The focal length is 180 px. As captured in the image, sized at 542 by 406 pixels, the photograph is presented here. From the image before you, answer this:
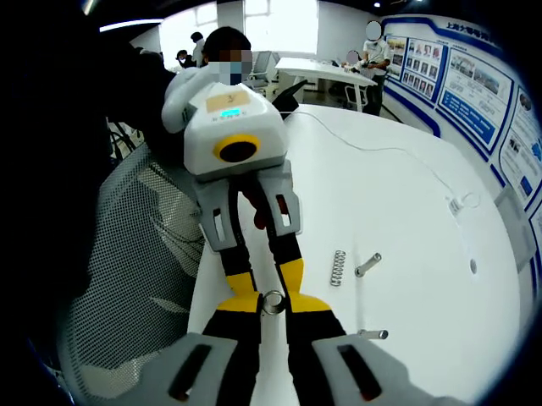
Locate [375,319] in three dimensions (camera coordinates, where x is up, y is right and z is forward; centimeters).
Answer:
(-15.7, 14.2, 18.4)

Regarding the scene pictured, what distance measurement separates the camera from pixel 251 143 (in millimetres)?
96

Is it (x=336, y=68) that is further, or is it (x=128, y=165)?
(x=336, y=68)

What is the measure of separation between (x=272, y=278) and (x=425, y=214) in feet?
1.173

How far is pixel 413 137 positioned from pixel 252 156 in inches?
30.40

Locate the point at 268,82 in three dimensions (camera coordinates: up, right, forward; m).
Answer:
(1.808, -0.076, 2.106)

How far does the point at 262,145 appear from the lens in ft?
0.349

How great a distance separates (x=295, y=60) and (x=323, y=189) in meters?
3.151

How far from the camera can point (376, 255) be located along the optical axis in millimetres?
187

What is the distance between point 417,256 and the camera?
9.29 inches

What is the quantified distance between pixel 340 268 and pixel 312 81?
14.885 feet

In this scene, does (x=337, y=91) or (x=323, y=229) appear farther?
(x=337, y=91)

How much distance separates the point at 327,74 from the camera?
1471 millimetres

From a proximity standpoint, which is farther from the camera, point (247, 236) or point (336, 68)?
point (336, 68)

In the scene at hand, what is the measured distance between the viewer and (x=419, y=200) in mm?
319

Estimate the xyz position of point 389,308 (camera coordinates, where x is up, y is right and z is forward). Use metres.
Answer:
(-0.148, 0.171, 0.191)

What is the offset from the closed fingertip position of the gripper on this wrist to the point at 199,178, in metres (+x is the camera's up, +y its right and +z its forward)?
(0.085, -0.063, 0.006)

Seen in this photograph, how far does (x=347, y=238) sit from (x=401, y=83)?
3.726 meters

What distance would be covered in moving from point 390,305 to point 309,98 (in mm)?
3414

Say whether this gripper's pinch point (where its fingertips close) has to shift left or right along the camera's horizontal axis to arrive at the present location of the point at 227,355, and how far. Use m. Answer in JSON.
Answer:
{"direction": "left", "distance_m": 0.020}

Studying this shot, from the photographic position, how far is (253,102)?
8.6 centimetres

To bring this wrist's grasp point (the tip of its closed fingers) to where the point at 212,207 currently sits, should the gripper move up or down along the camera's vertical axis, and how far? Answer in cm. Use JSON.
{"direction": "up", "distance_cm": 6.2}

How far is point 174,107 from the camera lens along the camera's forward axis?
0.080 meters

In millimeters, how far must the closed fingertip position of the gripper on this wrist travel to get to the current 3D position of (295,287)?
19

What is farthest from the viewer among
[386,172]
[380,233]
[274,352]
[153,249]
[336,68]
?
[336,68]

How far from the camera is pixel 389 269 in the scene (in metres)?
0.229

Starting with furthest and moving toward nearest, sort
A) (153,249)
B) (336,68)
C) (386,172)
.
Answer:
(336,68) → (386,172) → (153,249)
